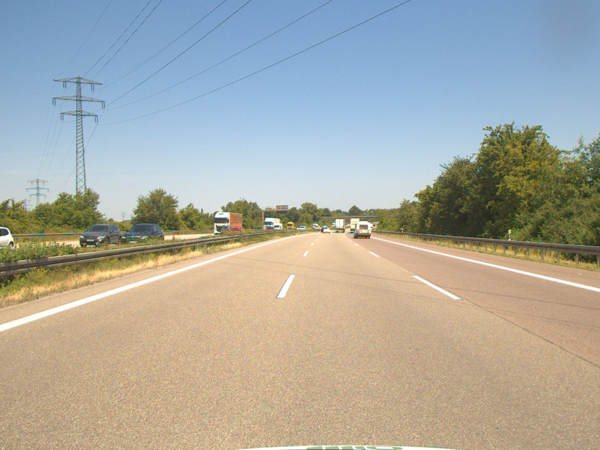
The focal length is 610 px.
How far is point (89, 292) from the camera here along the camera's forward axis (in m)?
13.8

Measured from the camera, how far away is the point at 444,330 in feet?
28.6

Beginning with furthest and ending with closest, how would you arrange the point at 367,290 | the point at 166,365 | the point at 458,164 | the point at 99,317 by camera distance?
1. the point at 458,164
2. the point at 367,290
3. the point at 99,317
4. the point at 166,365

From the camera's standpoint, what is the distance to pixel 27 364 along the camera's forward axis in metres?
6.71

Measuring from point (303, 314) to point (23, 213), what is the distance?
58.7 metres

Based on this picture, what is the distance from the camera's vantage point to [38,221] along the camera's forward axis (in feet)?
224

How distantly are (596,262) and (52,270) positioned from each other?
65.6ft

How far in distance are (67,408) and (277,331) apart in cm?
392

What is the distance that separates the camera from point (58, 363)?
22.2 ft

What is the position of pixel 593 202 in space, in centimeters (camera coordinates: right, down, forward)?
(1633, -118, 3309)

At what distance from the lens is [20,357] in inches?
282

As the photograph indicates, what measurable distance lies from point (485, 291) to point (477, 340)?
6.06m

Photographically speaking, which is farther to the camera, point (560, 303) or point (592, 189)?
point (592, 189)

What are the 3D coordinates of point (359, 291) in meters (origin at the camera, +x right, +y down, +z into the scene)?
(1.36, 1.46, 13.83)

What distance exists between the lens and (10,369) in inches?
256

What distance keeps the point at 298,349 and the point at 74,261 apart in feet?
39.9

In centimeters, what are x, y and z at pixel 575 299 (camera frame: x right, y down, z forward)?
(571, 146, 1234)

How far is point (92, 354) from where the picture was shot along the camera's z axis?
23.6 ft

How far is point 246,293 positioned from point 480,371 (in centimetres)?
780

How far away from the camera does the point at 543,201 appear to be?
1631 inches

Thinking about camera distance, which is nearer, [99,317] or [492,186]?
[99,317]

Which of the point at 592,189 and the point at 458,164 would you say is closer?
the point at 592,189

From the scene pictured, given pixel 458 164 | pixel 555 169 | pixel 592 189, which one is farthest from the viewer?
pixel 458 164
